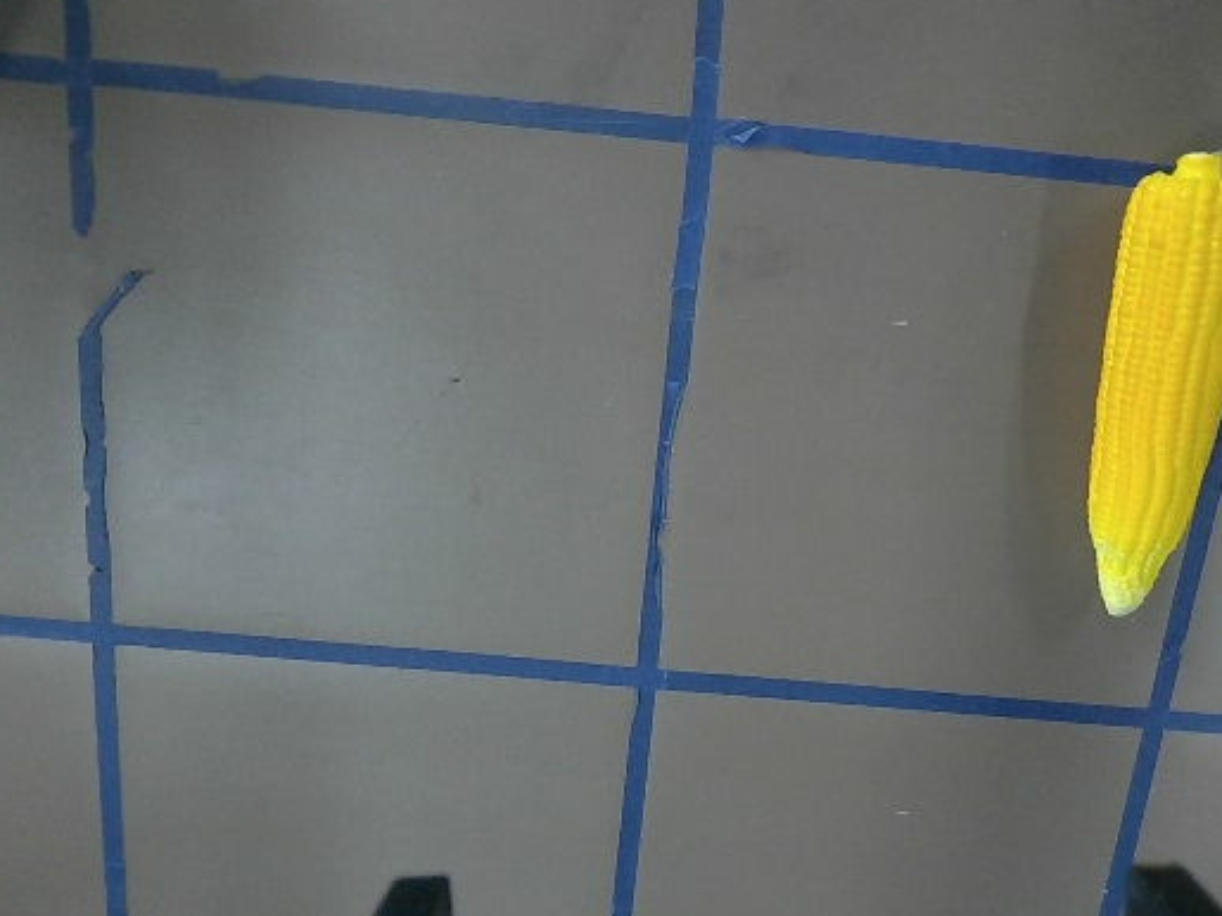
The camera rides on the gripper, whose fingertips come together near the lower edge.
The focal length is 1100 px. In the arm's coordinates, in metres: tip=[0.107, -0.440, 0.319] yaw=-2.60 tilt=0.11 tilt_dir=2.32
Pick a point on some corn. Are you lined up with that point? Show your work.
Corn: pixel (1187, 247)
Where the gripper would land: (716, 480)
Offset right in the picture: about 0.174 m
Offset up in the picture: about 0.093 m
Picture right, in the arm's axes = (cos(yaw), sin(yaw)) = (cos(-2.60), sin(-2.60)) = (-0.857, -0.516)
Picture up, in the arm's axes = (-sin(yaw), cos(yaw)) = (0.516, -0.857)
Move = offset right * picture right + offset up * picture up = 0.174 * (-0.857, -0.516) + 0.093 * (0.516, -0.857) = (-0.101, -0.169) m
Target = tip + move = (0.107, -0.440) + (-0.101, -0.169) = (0.006, -0.609) m
Length of the move = sqrt((-0.101)^2 + (-0.169)^2) = 0.197 m
Lined up (within 0.02 m)? 0.197 >= 0.02, so no
